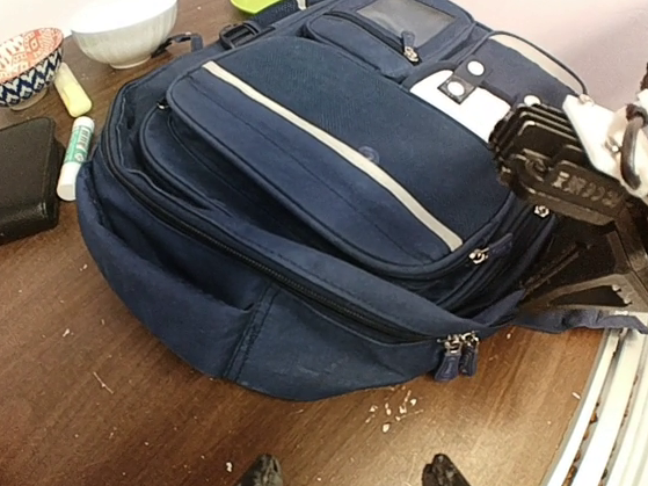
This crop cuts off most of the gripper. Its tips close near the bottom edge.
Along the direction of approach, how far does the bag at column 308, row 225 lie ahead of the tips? around 12.0 centimeters
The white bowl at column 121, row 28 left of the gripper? yes
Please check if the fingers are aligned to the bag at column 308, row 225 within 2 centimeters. no
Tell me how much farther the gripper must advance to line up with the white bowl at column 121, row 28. around 28.2 centimeters
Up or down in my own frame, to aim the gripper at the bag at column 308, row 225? up
